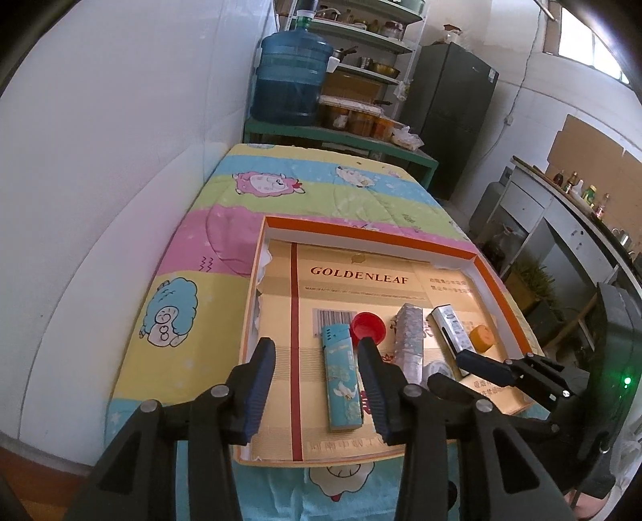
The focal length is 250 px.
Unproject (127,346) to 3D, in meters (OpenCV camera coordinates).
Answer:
(-0.160, 0.057, 0.156)

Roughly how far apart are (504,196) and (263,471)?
1619mm

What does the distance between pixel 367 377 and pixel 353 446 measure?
3.30 inches

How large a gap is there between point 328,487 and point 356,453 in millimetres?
32

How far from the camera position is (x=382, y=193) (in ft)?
1.517

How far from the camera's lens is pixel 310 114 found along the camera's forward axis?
78.7 centimetres

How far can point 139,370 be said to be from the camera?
140mm

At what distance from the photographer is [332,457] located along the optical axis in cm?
13.2

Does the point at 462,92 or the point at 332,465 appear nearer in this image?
the point at 332,465

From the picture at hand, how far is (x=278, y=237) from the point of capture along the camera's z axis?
10.60 inches

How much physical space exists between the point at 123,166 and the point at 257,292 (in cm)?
16.2

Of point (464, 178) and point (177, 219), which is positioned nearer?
point (177, 219)

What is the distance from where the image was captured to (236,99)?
501mm

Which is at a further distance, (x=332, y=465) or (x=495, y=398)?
(x=495, y=398)

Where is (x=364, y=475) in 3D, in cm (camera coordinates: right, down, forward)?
(3.1, 13.0, 12.4)

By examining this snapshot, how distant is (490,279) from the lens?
0.276 m

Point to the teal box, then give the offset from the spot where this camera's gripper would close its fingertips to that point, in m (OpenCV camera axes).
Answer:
(340, 378), offset (0.016, 0.035, 0.032)

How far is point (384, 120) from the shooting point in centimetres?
84.9
